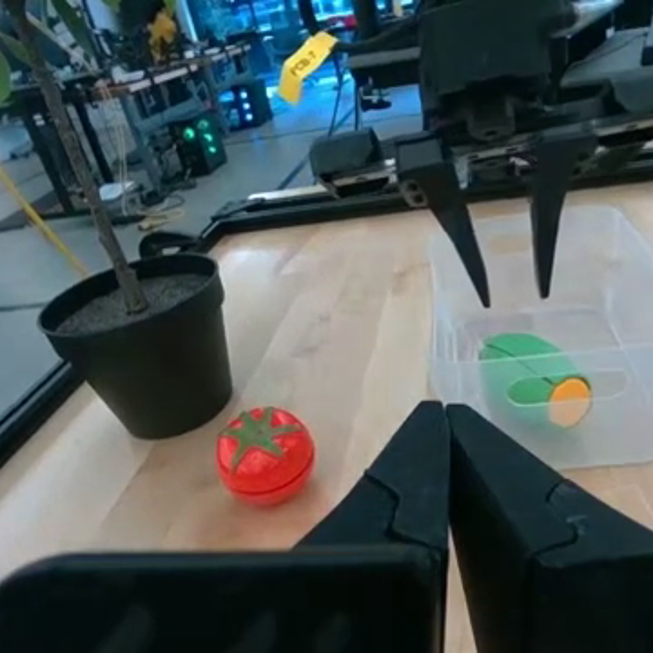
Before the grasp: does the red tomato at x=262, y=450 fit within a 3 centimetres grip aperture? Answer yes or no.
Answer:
no
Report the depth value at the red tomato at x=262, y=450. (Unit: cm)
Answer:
~31.9 centimetres
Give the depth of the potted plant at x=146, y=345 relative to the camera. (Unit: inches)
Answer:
~14.2 inches
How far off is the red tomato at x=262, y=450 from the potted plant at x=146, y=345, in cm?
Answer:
~10.8 centimetres
